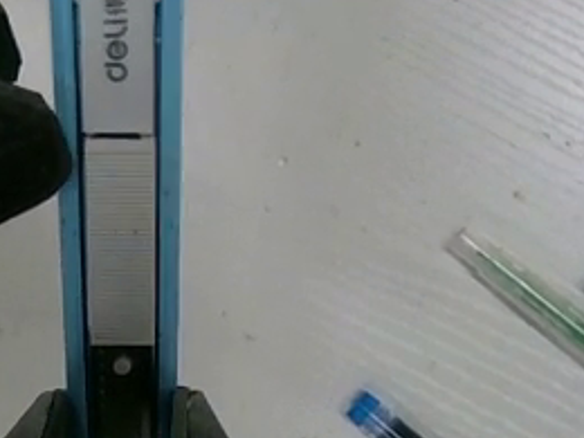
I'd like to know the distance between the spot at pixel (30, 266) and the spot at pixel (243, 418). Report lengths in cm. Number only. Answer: 8.3
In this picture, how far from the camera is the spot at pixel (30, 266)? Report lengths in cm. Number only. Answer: 27.4
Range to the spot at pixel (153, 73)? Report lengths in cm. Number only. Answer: 12.5
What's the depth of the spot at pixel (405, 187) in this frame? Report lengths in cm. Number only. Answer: 25.6
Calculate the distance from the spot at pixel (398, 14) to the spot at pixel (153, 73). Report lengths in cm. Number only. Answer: 14.5
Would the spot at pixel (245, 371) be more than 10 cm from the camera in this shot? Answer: Yes
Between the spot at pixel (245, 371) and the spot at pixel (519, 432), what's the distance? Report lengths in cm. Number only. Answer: 7.8
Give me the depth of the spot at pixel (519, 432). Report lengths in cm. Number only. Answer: 25.0
